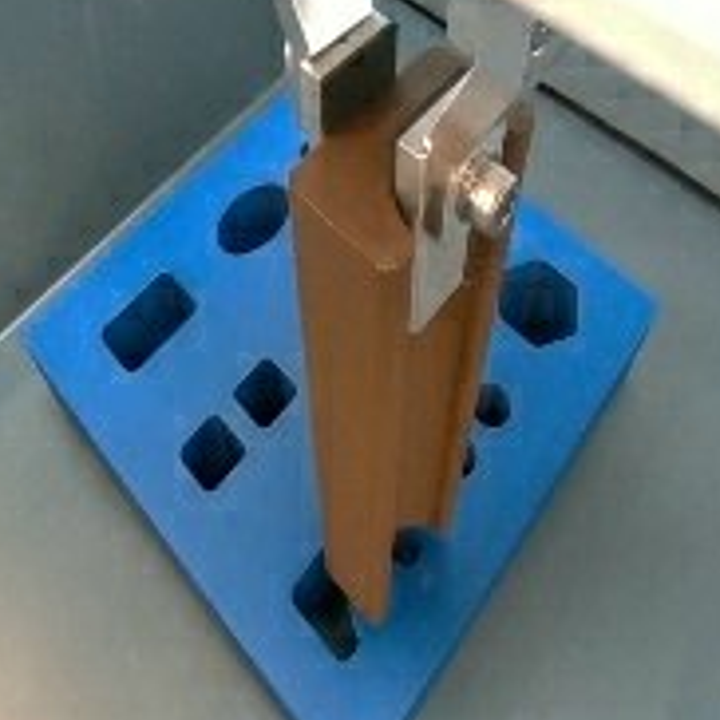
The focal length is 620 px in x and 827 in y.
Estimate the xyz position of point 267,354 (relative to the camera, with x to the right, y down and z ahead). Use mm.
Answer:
(-45, -2, 300)

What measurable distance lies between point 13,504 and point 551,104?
403mm

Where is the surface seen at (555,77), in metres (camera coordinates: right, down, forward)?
(0.143, -0.155, 0.455)

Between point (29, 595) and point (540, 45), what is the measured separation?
30.3 centimetres

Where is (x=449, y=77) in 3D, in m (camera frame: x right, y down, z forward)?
(0.019, -0.046, 0.134)

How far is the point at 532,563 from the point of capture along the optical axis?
1.007 ft

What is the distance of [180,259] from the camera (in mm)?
327

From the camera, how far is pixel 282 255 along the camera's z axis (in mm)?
327

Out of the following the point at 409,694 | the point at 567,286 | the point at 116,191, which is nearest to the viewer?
the point at 409,694

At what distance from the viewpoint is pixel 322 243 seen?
12.5cm

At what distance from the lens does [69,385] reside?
292 millimetres

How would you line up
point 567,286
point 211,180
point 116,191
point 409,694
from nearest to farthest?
point 409,694 → point 567,286 → point 211,180 → point 116,191

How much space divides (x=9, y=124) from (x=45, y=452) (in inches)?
5.41

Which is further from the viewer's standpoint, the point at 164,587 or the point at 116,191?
the point at 116,191

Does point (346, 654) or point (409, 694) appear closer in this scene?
point (409, 694)

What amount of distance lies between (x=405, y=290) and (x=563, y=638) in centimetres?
22.0

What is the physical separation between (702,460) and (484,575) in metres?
0.157

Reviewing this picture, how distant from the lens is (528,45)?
0.312ft

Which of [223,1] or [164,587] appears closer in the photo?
[164,587]

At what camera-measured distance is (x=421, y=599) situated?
24.8cm

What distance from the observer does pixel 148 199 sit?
1.370ft

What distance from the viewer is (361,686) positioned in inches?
9.19

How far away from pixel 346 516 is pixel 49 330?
19.7cm
